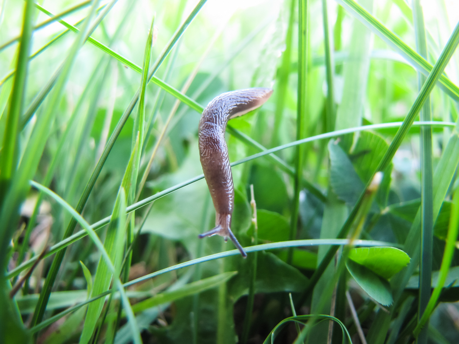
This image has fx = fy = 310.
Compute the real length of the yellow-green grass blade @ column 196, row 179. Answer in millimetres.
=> 86
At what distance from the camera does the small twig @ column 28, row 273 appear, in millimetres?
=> 52
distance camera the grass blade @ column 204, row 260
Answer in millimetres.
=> 54
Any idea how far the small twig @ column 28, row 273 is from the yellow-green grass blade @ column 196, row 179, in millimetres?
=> 33
